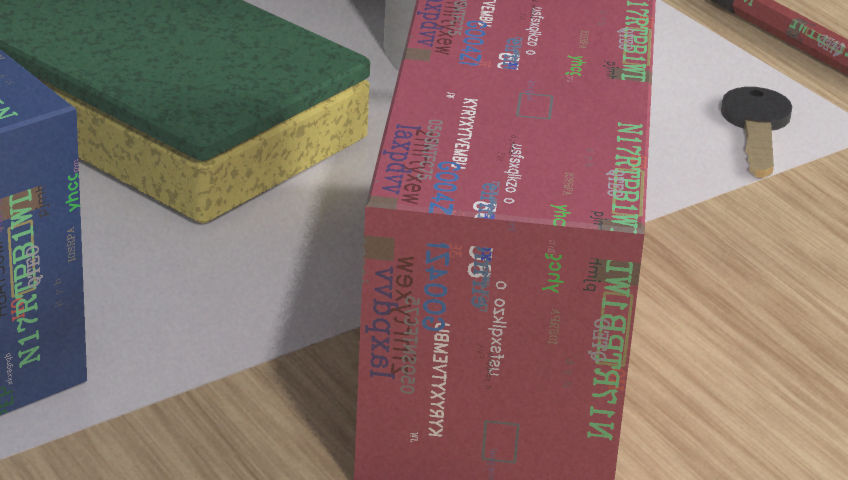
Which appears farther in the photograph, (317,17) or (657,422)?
(317,17)

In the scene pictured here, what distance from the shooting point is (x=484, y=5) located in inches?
21.68

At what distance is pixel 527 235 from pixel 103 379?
0.13 meters

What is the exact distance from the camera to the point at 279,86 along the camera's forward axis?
61.4cm

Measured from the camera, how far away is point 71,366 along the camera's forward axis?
53.4 cm

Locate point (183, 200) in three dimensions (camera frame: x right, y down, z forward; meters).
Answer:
(-0.064, -0.011, 0.600)

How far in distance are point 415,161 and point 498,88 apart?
39 millimetres

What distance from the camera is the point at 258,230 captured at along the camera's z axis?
60.1 centimetres

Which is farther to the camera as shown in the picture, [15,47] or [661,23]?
[661,23]

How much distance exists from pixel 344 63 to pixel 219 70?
0.04 metres

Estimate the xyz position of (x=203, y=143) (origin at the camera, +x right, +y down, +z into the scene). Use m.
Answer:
(-0.058, -0.025, 0.587)

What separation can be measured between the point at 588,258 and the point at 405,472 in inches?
2.83

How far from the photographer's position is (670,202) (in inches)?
24.53

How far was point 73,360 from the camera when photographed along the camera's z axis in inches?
21.01

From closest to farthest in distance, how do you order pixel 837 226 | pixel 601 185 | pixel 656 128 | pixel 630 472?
pixel 601 185, pixel 630 472, pixel 837 226, pixel 656 128

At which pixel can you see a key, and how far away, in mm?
[757,122], 657 mm

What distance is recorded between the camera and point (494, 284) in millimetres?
479

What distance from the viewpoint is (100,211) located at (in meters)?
0.60
